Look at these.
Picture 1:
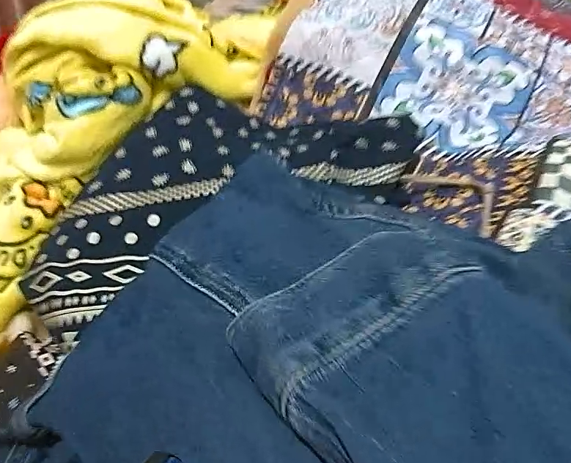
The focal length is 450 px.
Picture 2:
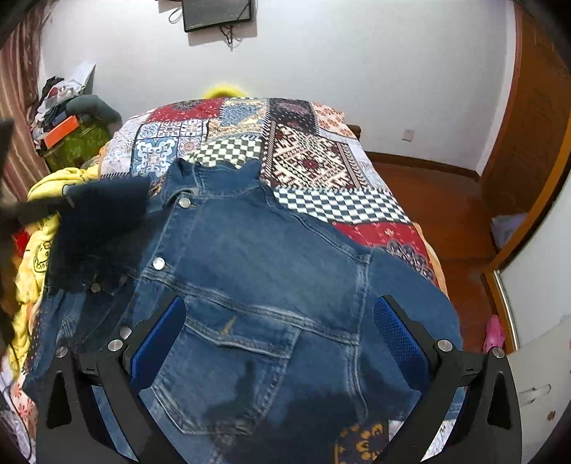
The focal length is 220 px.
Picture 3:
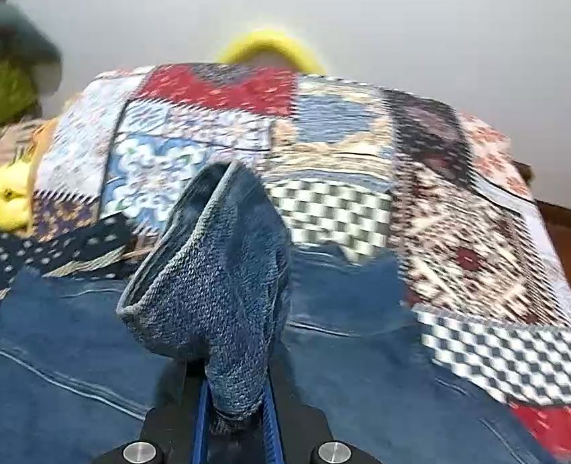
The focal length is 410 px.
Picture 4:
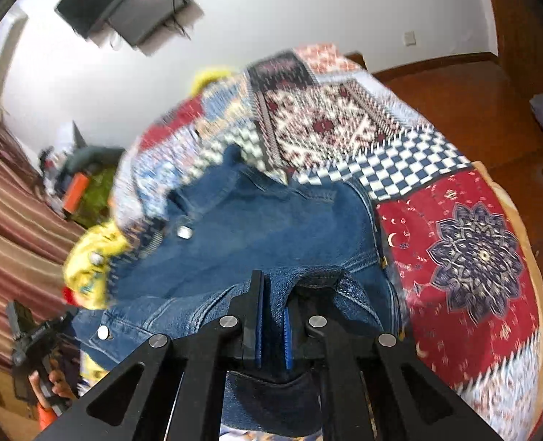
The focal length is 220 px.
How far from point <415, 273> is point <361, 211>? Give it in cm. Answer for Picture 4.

~7.9 centimetres.

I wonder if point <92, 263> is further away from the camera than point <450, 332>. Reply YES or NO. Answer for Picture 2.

YES.

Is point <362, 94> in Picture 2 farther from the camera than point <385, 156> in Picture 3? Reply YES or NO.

YES.

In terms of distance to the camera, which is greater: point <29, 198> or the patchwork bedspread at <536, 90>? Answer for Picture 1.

The patchwork bedspread at <536, 90>.

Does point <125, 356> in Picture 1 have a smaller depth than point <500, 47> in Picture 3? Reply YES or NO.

YES.

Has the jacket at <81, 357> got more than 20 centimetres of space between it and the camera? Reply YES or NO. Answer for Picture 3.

YES.

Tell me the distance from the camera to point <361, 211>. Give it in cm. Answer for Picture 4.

~19.5 centimetres.

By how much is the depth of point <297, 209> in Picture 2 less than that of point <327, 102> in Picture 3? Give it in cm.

24.3 centimetres.

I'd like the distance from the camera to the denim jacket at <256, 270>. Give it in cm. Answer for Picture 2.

~26.1 centimetres.

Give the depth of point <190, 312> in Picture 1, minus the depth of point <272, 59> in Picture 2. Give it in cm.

-81.2 centimetres.

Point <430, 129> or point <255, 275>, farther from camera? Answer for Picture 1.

Point <430, 129>.

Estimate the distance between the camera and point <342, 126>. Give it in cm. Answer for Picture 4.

~34.6 centimetres.

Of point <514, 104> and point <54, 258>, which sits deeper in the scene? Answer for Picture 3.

Point <514, 104>.

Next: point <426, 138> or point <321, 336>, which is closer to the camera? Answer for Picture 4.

Point <321, 336>.

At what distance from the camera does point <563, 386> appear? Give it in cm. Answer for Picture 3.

~32.0 centimetres.

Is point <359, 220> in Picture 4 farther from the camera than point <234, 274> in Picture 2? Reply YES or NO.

NO.

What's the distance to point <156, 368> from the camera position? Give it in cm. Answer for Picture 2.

~6.5 centimetres.

